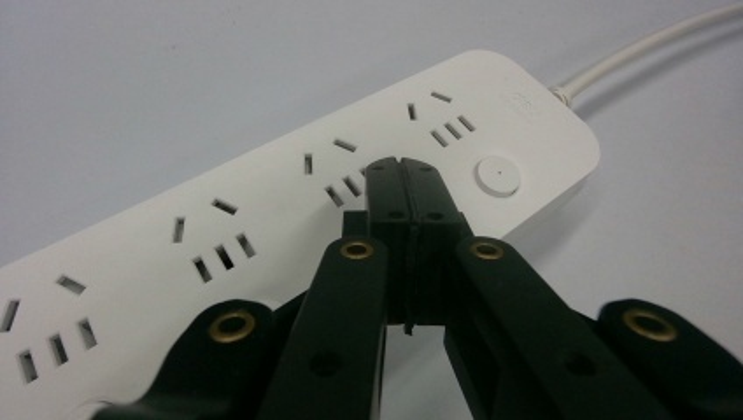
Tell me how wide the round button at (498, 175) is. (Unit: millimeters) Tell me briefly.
About 15mm.
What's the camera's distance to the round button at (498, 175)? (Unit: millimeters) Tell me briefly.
Roughly 124mm from the viewpoint.
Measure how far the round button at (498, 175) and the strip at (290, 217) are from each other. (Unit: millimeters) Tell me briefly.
roughly 68mm
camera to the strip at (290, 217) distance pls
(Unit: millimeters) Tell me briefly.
The strip at (290, 217) sits about 110mm away.
